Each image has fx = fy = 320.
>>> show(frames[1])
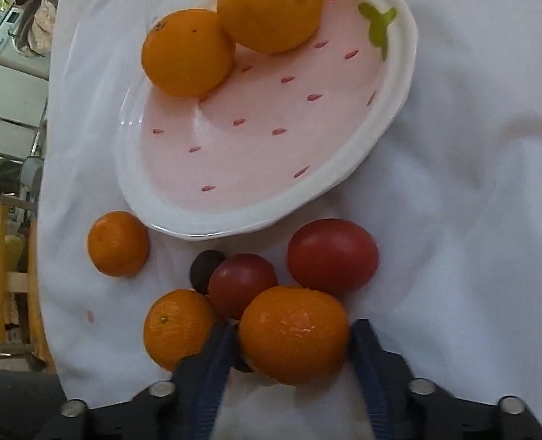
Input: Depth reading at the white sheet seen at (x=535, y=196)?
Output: 3.6 in
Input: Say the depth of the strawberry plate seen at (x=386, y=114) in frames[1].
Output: 4.4 in
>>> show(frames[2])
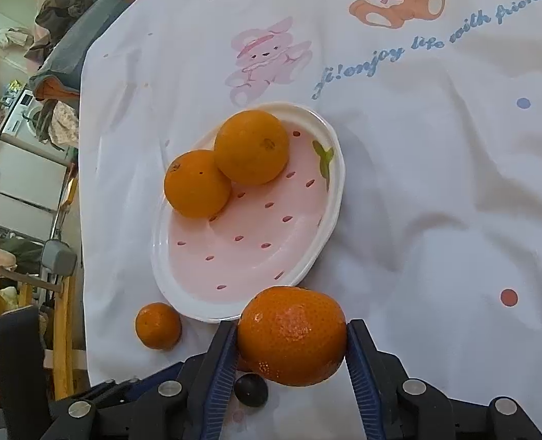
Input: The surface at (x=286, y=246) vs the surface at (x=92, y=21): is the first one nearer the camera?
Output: Yes
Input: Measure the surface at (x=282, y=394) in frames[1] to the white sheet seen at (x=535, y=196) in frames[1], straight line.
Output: 5.3 in
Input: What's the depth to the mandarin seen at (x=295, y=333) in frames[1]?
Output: 4.0 in
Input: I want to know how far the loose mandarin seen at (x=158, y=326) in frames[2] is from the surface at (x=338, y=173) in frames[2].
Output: 7.5 in
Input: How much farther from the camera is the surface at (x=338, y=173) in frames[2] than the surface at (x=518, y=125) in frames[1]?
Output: 4.3 in
